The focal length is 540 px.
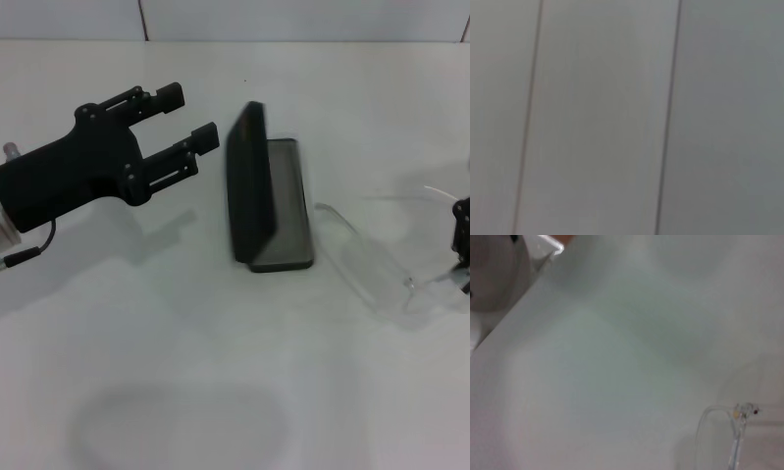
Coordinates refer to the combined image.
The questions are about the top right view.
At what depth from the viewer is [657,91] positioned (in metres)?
0.858

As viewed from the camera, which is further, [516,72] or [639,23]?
[639,23]

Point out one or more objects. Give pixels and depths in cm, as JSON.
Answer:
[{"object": "wall", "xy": [579, 125], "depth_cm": 66.4}]

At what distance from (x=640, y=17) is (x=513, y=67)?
0.292 metres

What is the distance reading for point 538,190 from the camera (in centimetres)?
60.0

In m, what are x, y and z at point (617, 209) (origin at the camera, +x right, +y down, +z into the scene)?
(-0.013, 0.131, 0.767)

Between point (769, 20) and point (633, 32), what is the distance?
0.749 feet

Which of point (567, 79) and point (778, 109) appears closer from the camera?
point (567, 79)

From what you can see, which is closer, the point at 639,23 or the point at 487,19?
the point at 487,19

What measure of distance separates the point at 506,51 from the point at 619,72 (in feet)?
0.774

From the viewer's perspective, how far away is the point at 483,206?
0.522 metres

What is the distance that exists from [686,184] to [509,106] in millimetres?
426

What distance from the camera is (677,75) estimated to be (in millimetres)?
913

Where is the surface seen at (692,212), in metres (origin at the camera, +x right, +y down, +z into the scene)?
(0.104, 0.153, 0.884)

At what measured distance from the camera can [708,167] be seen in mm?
881

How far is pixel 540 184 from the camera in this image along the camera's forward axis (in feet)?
1.971

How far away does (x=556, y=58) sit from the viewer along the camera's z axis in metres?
0.612

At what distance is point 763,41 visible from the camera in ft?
2.841
